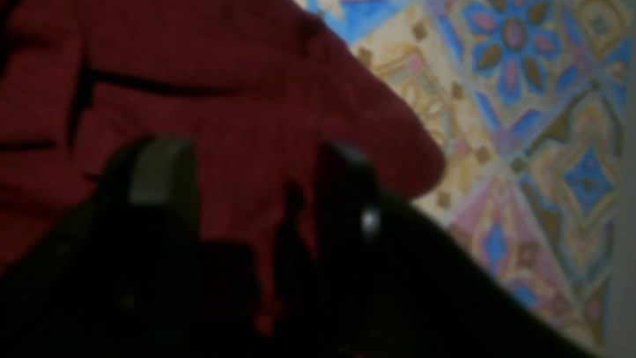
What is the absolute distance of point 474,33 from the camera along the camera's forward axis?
24.4 cm

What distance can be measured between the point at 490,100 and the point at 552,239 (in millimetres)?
77

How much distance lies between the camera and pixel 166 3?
0.497 ft

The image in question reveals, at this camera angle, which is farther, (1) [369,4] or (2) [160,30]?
(1) [369,4]

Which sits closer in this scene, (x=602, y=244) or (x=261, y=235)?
(x=261, y=235)

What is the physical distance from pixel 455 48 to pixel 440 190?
67 mm

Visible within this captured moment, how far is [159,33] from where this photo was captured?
0.487 feet

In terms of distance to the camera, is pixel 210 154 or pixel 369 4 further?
pixel 369 4

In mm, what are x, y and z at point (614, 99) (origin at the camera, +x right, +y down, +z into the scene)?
(159, -43, 292)

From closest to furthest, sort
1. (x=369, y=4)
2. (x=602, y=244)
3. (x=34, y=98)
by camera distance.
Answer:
(x=34, y=98)
(x=369, y=4)
(x=602, y=244)

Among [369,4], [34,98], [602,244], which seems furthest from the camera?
[602,244]

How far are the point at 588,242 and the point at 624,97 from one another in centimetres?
8.6

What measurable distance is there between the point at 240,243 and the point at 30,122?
0.245 ft

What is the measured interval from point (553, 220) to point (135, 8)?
0.722 feet

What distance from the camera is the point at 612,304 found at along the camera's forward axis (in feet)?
0.91

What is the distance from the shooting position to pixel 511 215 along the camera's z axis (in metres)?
0.25

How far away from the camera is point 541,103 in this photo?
26.3 centimetres

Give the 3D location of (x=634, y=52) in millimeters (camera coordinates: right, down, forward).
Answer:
(176, -71, 306)

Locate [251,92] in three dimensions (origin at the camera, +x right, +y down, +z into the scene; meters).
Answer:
(-0.023, -0.029, 0.163)

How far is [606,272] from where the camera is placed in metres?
0.28

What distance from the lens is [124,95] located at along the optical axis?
0.479 feet

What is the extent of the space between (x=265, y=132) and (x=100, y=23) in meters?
0.06

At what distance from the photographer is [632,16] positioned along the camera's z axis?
1.009 ft
